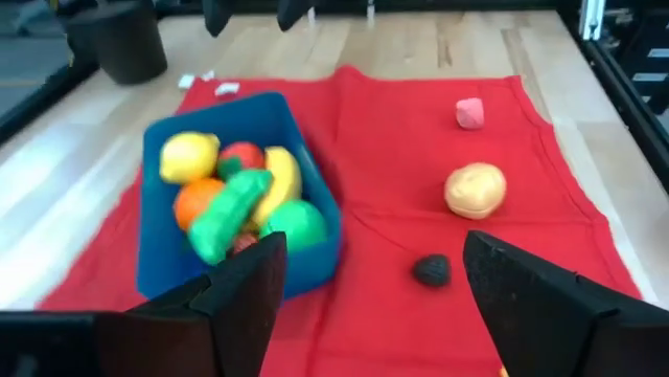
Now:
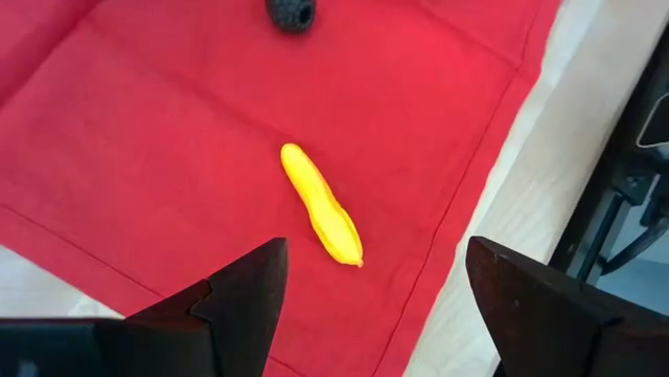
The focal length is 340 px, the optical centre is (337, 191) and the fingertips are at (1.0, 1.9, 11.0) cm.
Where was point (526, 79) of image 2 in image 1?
[601, 226]
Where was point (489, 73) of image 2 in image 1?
[578, 237]
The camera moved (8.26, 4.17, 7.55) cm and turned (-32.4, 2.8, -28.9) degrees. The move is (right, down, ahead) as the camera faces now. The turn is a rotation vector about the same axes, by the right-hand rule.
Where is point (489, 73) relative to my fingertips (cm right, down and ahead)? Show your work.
In image 1: (578, 237)
Lens distortion: small
Without the rotation = (578, 237) rotated by (32.4, -2.8, 28.9) degrees = (549, 155)
Parallax in y = 155 - 73 = 82 px
Pixels from centre = 155 - 191 = -36 px
Depth = (focal length × move down - pixels from centre × move ahead) / parallax = (340 × 4.17 - (-36) × 7.55) / 82 = (1417.8 - (-271.8)) / 82 = 1689.6 / 82 = 20.6 cm
Right of the camera = (x - centre x) × depth / focal length = (489 - 337) × 20.6 / 340 = 9.2 cm
Down from the camera = (y - centre y) × depth / focal length = (73 - 191) × 20.6 / 340 = -7.1 cm
Offset = (right, down, depth) - fingertips = (9.2, -7.1, 20.6) - (1.0, 1.9, 11.0) = (8.2, -9.0, 9.6) cm
Between the fingers? no
